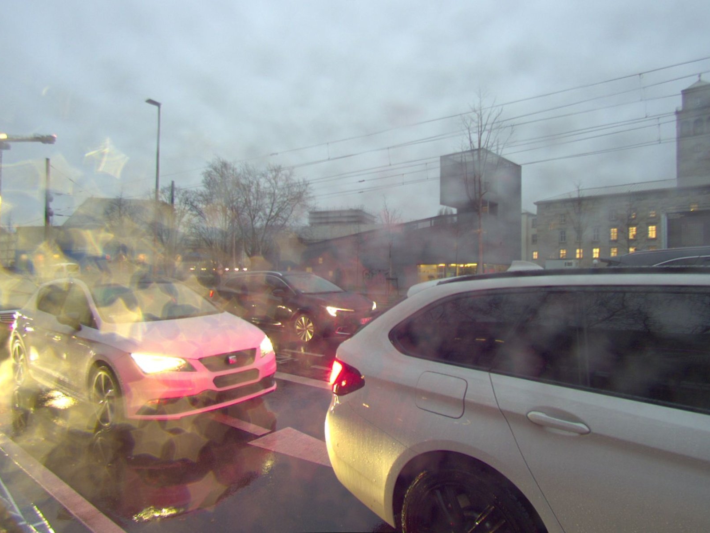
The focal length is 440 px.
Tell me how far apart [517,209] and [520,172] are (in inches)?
165

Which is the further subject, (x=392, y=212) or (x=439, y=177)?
(x=439, y=177)

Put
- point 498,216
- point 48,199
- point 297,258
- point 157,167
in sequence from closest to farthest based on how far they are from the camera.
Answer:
point 157,167 → point 48,199 → point 498,216 → point 297,258

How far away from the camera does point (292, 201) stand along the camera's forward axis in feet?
250

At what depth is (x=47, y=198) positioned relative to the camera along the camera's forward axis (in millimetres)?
33394

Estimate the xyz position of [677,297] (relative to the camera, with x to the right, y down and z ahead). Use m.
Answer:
(1.21, 0.11, 1.66)

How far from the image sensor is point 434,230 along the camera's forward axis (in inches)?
1805

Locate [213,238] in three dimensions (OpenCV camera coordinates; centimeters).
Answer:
(-2358, -452, 7356)

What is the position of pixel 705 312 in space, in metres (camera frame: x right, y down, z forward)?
(1.25, 0.16, 1.58)

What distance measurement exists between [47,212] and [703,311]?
40430mm

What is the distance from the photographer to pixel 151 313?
5.93 metres

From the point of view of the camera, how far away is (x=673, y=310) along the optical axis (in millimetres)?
1666

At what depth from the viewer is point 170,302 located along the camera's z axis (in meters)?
6.25

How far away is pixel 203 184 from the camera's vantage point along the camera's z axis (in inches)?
2540

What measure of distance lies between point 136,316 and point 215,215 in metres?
61.5

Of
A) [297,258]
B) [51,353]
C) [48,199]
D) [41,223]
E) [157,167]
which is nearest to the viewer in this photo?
[51,353]

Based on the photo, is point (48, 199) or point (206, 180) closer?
point (48, 199)

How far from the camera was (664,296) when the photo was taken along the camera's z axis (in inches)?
67.9

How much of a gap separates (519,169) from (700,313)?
169 feet

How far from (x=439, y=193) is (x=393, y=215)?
20.8 meters

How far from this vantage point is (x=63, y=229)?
30206 millimetres

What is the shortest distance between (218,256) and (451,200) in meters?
33.4

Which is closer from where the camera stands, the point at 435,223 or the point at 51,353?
the point at 51,353
